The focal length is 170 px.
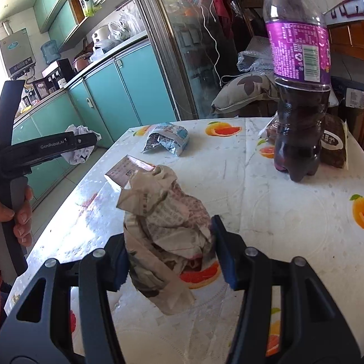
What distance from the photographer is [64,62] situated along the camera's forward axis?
1.179 m

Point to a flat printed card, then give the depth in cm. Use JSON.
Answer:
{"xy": [126, 171], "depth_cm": 24.8}

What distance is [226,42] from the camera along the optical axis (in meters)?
0.620

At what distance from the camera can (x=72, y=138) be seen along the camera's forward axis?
0.147 meters

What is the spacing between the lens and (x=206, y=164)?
0.813 feet

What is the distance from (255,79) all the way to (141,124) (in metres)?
0.739

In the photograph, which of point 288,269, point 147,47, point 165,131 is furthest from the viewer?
point 147,47

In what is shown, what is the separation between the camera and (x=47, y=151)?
124 millimetres

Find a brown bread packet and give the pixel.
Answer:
[334, 143]

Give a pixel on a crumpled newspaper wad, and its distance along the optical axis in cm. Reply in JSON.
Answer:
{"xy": [168, 221], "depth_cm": 9.1}

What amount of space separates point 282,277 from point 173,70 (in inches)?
20.40

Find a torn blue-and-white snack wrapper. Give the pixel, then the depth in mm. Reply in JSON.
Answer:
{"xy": [168, 137], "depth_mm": 285}

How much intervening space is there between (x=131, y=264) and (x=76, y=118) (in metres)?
1.727

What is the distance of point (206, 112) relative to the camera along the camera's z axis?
593mm

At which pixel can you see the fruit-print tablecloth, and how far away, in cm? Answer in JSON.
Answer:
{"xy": [289, 210], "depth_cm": 15.7}

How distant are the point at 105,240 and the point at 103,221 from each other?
0.034 metres

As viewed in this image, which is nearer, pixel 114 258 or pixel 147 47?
pixel 114 258

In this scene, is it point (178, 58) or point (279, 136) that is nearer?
point (279, 136)

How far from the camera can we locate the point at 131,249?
0.280 feet

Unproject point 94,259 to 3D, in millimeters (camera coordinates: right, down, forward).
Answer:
(-40, 37, 67)

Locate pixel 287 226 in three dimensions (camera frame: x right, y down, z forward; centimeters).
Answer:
(10.6, 4.5, 14.5)

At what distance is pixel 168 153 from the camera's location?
29.5 centimetres
